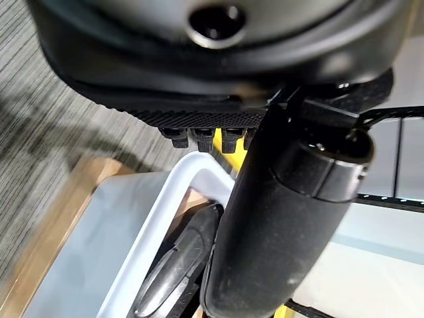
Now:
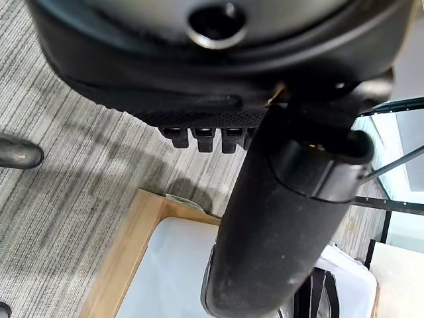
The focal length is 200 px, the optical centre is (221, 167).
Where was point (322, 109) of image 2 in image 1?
on the gripper
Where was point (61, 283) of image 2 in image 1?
out of view
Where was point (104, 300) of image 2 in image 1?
[38, 252]
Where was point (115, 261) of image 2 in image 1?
[53, 218]
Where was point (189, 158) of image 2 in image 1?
[137, 135]
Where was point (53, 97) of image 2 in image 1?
out of view
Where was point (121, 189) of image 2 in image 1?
[64, 153]
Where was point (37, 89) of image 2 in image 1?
out of view
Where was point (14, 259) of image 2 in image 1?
out of view
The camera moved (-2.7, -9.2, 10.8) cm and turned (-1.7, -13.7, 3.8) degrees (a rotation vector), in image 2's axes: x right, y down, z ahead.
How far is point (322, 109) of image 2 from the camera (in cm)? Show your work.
Same point in image 1: it moves with the camera, so can't triangulate
Depth by eye ~ 5.6 cm
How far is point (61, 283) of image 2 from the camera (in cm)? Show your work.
Same point in image 1: out of view, so can't triangulate
Depth by eye ~ 47.4 cm
